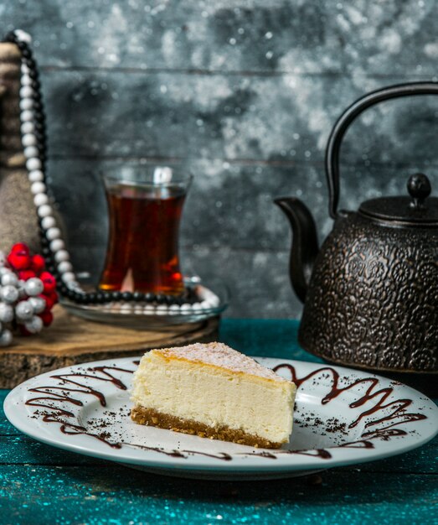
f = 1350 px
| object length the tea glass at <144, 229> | 9 cm |
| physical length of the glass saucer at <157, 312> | 11 cm |
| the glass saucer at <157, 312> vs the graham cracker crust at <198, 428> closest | the graham cracker crust |
